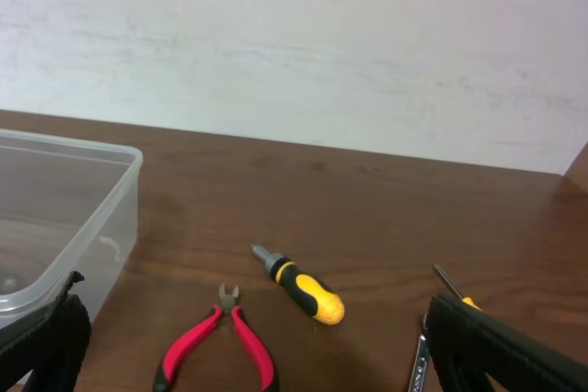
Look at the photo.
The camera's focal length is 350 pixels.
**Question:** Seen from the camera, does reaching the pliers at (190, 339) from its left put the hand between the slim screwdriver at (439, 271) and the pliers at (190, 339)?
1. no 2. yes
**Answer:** 1

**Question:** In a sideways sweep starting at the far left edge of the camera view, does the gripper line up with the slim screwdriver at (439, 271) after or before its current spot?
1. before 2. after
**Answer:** 2

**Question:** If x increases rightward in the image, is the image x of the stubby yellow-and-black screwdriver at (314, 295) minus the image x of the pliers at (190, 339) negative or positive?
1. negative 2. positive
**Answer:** 2

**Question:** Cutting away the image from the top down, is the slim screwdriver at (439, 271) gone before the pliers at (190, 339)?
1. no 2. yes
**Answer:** 2

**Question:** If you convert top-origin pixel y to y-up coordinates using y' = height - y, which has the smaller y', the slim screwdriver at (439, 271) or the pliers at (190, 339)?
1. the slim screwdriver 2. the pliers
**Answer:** 2

